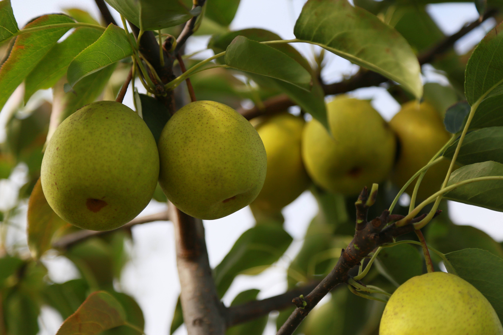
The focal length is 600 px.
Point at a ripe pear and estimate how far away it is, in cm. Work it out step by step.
Pixel: (100, 166)
Edge pixels: (80, 227), (121, 104)
Size in the image = sqrt((121 - 80)^2 + (227 - 104)^2) = 130 px
Physical size ≈ 7.0 cm
Distance = focal length * physical size / size in the image = 600 * 7.0 / 130 = 32.3 cm
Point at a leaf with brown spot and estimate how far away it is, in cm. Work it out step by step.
Pixel: (40, 222)
Edge pixels: (40, 179), (40, 257)
Size in the image = 257 - 179 = 78 px
Physical size ≈ 5.9 cm
Distance = focal length * physical size / size in the image = 600 * 5.9 / 78 = 45.4 cm
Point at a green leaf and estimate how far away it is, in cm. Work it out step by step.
Pixel: (265, 62)
Edge pixels: (227, 47), (311, 80)
Size in the image = sqrt((311 - 227)^2 + (80 - 47)^2) = 90 px
Physical size ≈ 5.1 cm
Distance = focal length * physical size / size in the image = 600 * 5.1 / 90 = 34.0 cm
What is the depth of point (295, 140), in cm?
56.5
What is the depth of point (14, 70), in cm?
34.6
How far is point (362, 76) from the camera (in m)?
0.570
